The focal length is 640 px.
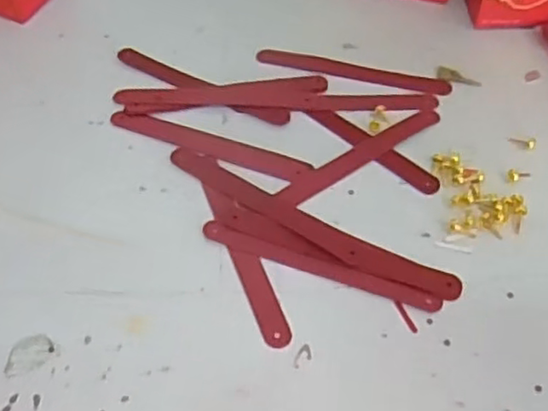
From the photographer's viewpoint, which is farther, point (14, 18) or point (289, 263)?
point (14, 18)

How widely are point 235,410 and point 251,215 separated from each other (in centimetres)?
10.9

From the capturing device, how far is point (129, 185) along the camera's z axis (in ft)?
1.237

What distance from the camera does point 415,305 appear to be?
32.8cm

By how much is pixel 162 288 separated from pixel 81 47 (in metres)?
0.205

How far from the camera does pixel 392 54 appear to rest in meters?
0.446

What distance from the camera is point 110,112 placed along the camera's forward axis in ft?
1.348

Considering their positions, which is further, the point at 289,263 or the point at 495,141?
the point at 495,141

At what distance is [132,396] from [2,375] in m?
0.065

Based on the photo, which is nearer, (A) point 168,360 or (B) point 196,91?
(A) point 168,360

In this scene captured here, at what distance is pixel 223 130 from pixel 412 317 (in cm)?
16.5

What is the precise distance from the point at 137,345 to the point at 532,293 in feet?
0.664

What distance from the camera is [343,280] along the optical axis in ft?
1.105

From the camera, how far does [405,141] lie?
0.394 meters

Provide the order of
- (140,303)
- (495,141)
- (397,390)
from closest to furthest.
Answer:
(397,390), (140,303), (495,141)

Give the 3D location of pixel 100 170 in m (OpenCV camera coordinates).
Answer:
(-0.104, -0.021, 0.384)

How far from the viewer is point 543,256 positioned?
1.129 feet

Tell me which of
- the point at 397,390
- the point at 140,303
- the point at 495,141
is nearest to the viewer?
the point at 397,390

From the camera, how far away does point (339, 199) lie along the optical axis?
0.369 m

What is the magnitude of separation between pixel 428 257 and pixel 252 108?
0.149m

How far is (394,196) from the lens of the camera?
37.0 cm

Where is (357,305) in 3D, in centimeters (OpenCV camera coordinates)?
(4.3, 5.1, 32.8)

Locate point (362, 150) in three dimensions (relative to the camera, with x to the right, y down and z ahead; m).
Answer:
(0.054, -0.033, 0.391)
